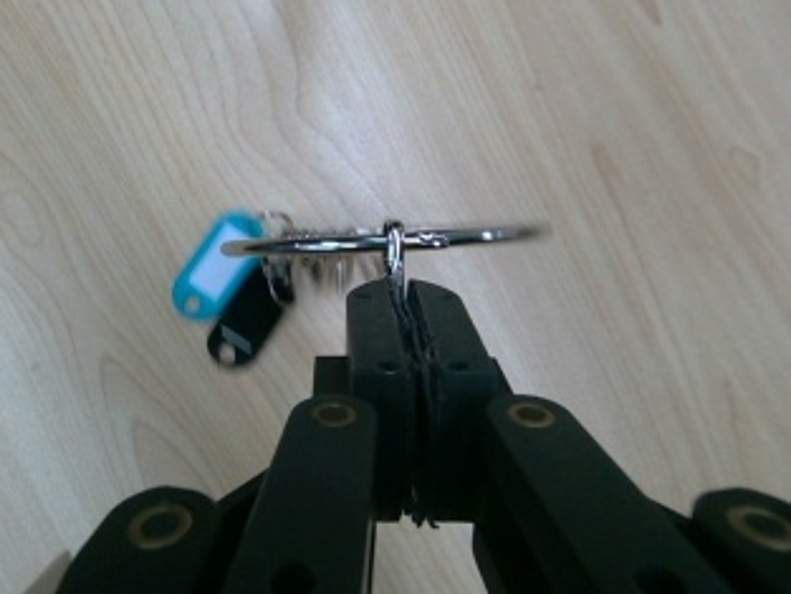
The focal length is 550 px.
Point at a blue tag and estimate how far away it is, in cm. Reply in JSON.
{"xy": [208, 284], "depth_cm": 21.6}
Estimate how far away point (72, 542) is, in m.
0.214
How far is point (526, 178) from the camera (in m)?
0.232
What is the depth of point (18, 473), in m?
0.213
